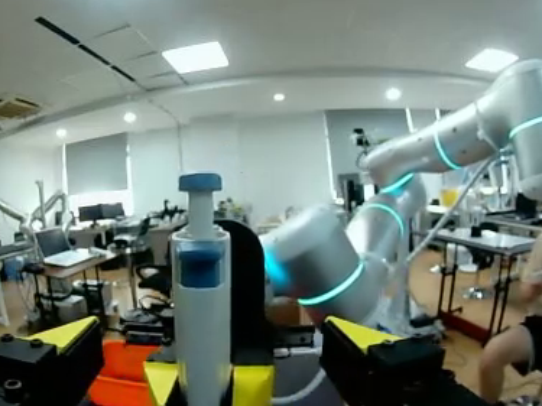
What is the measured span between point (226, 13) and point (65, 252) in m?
2.372

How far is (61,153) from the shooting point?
5.337 meters

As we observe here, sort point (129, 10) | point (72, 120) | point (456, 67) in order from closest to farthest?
point (129, 10) < point (456, 67) < point (72, 120)

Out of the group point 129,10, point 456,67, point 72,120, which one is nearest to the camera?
point 129,10

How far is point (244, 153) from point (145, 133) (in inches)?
75.38

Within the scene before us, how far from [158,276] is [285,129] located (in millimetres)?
3775

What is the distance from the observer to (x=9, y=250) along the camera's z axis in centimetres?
237.1

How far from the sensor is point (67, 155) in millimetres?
5284

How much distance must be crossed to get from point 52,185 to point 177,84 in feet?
12.448

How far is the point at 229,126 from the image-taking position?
5265 mm

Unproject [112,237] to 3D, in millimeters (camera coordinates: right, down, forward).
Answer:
(-2804, 624, 4915)

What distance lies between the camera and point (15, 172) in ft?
13.504

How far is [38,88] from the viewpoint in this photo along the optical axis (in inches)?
104.56

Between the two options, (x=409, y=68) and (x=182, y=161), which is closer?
(x=409, y=68)

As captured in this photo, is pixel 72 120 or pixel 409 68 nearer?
pixel 409 68

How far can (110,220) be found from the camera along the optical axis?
522.4cm

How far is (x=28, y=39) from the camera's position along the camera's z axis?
1.687 meters

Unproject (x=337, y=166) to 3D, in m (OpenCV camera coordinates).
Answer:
(1.186, -0.629, 5.327)

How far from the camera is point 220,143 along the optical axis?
5.277m

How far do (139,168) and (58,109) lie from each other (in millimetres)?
2007

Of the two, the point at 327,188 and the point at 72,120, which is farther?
the point at 327,188

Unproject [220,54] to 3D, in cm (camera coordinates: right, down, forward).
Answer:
(-46.4, -154.2, 287.9)

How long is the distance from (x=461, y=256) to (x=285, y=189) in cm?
309.6
